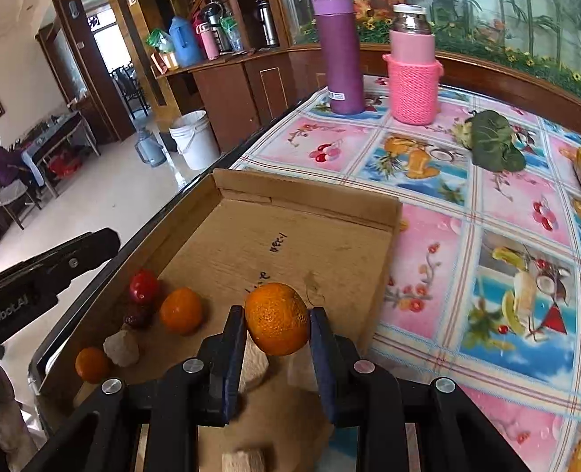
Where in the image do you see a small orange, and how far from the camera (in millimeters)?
[277,319], 107 millimeters

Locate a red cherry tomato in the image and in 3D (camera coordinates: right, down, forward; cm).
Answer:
[144,286], at (-12.5, 4.3, 20.8)

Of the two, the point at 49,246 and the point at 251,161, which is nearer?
the point at 251,161

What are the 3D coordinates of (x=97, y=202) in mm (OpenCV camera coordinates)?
(-1690, -309, 1956)

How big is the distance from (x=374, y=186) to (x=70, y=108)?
4.850 m

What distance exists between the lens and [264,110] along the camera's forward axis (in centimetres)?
141.8

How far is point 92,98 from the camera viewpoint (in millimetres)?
2472

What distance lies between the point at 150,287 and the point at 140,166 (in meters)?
2.450

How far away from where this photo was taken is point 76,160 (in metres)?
2.803

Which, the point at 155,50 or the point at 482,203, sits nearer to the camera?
the point at 482,203

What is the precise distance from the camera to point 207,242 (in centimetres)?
26.5

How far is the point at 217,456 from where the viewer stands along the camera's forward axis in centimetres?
12.9

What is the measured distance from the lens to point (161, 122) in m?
2.018

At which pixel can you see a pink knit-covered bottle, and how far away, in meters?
(413,64), 0.295 meters

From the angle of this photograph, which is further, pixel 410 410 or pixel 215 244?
pixel 215 244

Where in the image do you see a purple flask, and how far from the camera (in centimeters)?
(338, 51), 34.4 centimeters

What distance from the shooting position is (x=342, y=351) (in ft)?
0.290

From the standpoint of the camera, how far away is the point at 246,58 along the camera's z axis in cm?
117.4

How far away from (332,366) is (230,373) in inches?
1.27

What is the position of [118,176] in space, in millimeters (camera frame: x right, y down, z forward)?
(-1629, -585, 2194)

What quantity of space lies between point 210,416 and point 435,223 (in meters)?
0.241

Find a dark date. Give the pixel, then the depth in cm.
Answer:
(138, 316), 19.8 cm
